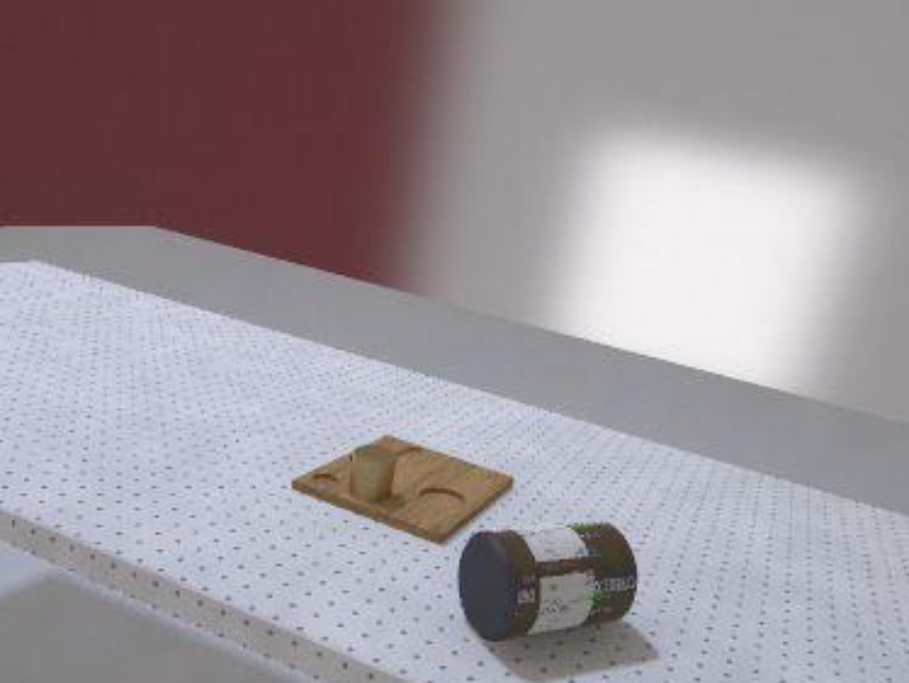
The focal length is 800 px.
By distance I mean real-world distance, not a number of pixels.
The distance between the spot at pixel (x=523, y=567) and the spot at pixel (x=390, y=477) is 21.6 centimeters.
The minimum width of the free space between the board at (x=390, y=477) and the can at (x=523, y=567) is 8.6 centimeters.
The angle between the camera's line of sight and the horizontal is 13 deg.
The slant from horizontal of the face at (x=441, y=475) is 0 deg.
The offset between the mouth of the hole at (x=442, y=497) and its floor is 0.6 centimeters.
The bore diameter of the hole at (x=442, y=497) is 4.4 centimeters.
